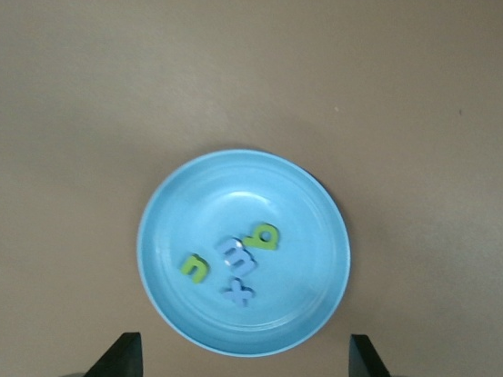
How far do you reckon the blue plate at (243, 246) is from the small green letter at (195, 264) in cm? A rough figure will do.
5 cm.
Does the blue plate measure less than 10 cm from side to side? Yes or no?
No.
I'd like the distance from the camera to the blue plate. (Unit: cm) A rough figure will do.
34 cm.
